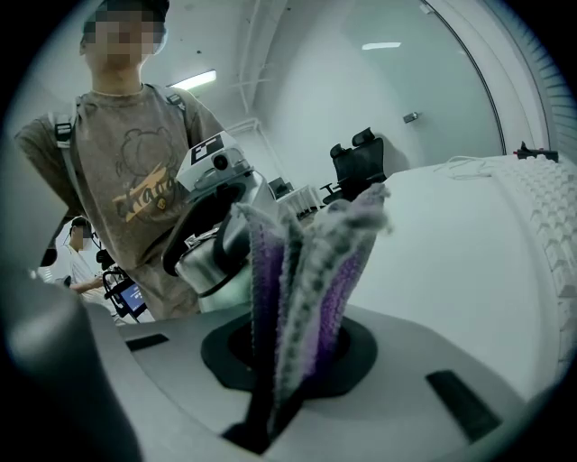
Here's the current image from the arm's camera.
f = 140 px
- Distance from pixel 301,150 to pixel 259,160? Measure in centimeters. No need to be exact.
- about 133 centimeters
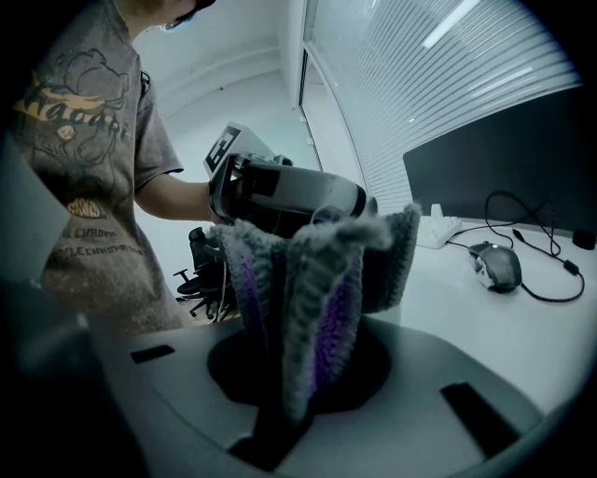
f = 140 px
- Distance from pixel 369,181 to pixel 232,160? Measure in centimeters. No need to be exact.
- about 83 centimeters
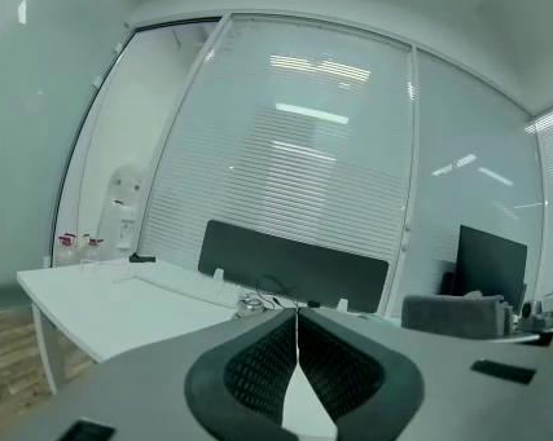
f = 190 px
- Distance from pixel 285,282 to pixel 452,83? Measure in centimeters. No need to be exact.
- about 161 centimeters
